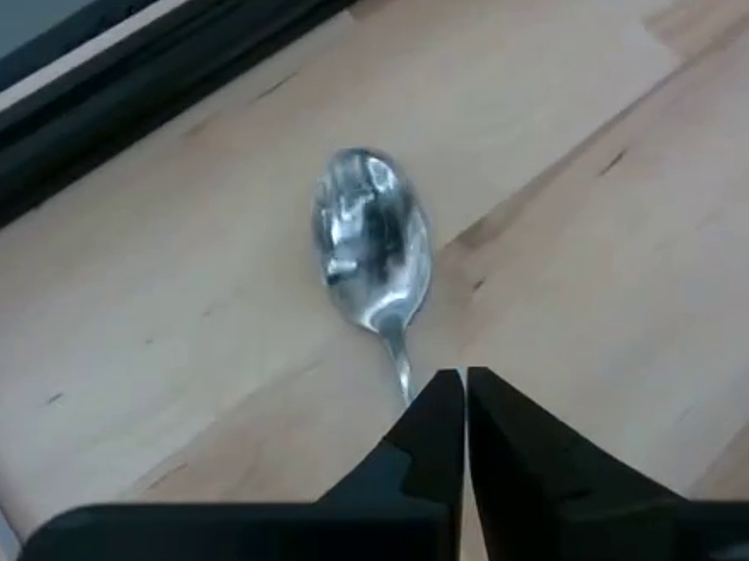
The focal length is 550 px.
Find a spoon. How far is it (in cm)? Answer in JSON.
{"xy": [369, 222], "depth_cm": 17.1}
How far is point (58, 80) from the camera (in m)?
0.173
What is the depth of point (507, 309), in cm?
17.8
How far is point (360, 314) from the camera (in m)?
0.170
